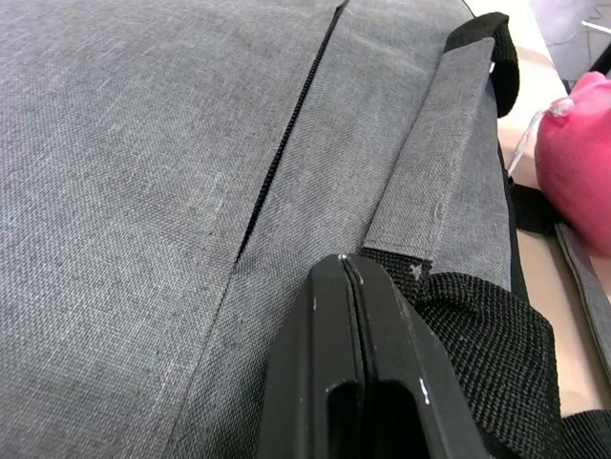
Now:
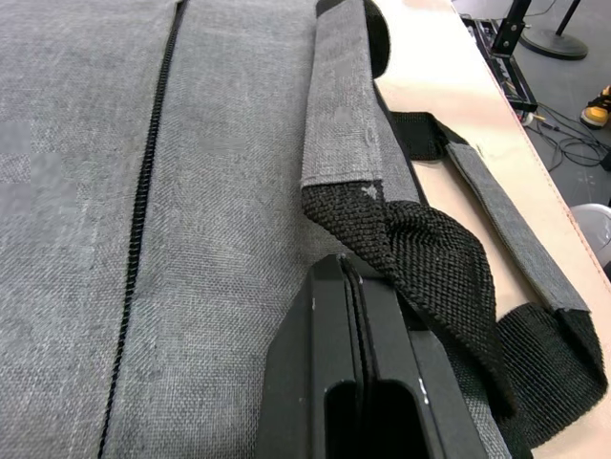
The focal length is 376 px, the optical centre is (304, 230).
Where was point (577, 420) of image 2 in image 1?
out of view
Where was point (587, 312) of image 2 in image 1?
out of view
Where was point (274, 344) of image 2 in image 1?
on the gripper
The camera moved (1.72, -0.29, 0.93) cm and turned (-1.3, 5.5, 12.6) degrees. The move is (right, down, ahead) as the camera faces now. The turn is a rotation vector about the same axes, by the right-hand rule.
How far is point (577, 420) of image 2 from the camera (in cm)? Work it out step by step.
Same point in image 1: out of view, so can't triangulate
Depth by eye ≈ 10.6 cm
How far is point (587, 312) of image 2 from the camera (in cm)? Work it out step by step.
Same point in image 1: out of view, so can't triangulate
Depth by eye ≈ 12.1 cm
